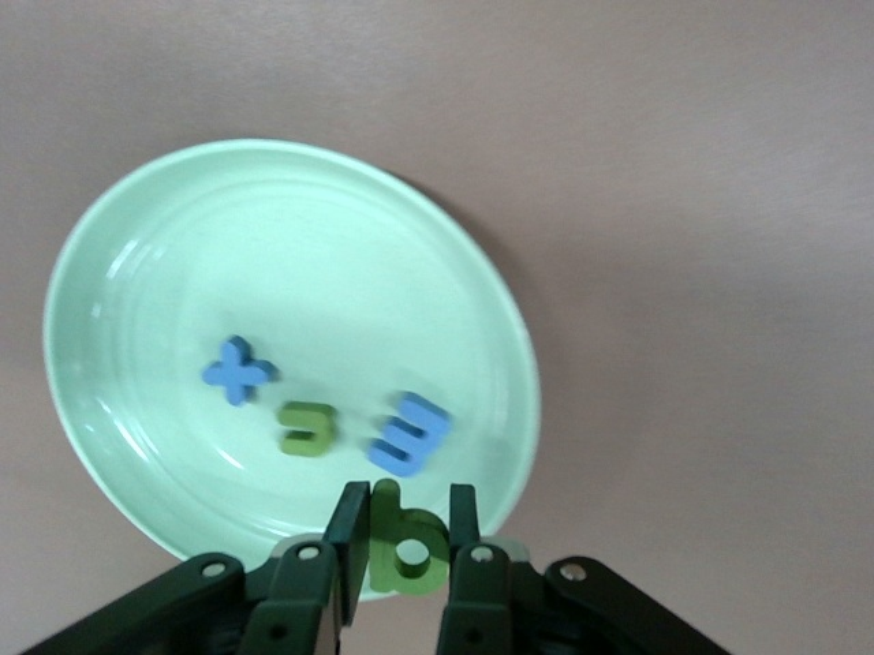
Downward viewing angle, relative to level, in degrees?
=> 70 degrees.
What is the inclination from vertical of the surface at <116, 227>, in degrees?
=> 31 degrees.
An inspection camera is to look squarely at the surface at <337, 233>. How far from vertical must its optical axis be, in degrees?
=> 2 degrees.
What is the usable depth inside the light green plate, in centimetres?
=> 2.6 cm.
